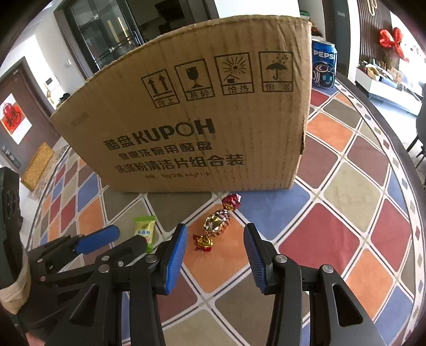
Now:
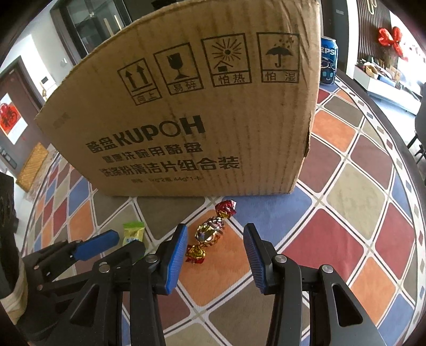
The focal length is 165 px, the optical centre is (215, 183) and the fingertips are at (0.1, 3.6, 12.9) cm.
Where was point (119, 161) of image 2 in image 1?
[135, 158]
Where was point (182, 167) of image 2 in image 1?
[193, 163]
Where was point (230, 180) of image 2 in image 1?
[236, 176]
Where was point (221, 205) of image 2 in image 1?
[227, 198]
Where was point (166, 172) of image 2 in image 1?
[178, 168]
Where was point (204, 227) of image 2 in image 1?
[212, 218]
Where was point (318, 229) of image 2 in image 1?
[315, 222]
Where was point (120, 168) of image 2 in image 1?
[134, 165]
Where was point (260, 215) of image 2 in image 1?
[262, 209]
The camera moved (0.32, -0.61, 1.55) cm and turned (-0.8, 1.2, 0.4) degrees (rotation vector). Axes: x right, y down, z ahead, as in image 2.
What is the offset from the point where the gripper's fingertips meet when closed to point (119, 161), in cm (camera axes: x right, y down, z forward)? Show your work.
In image 1: (135, 158)
Lens distortion: too large to triangulate
Depth by eye: about 11.8 cm
Right of the camera: about -7.9 cm
Down from the camera: about -1.8 cm
From the fingertips = (right, down, depth) - fingertips = (-7.9, -1.8, 11.8) - (0.1, 3.6, 12.9) = (-8.0, -5.4, -1.1) cm
Between the fingers? no
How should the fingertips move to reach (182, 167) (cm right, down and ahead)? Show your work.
In image 1: (193, 163)
Lens distortion: small
Corrected for the turn = (193, 163) rotated by (0.8, -1.2, -0.4) degrees = (189, 161)
Disparity in x = 189 - 182 = 7 px, too small to triangulate
Depth by eye: about 11.9 cm
Right of the camera = (x - centre x) * depth / focal length = (182 - 215) * 11.9 / 165 = -2.4 cm
Down from the camera = (y - centre y) * depth / focal length = (167 - 183) * 11.9 / 165 = -1.2 cm
From the fingertips = (right, down, depth) - fingertips = (-2.4, -1.2, 11.9) - (0.1, 3.6, 12.9) = (-2.5, -4.8, -1.0) cm
Between the fingers? no
